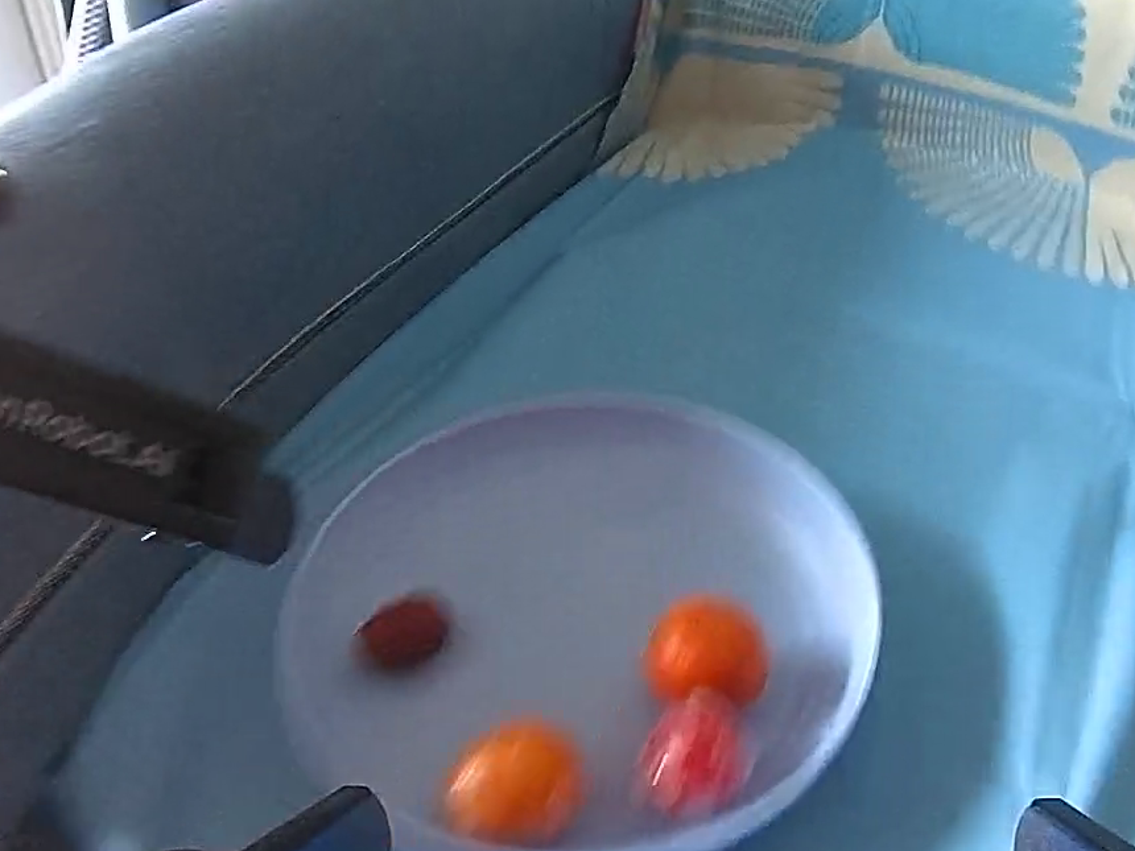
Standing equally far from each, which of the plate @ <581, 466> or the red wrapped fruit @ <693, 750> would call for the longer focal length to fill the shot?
The red wrapped fruit
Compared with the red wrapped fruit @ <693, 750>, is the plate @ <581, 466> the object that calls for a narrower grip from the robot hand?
No
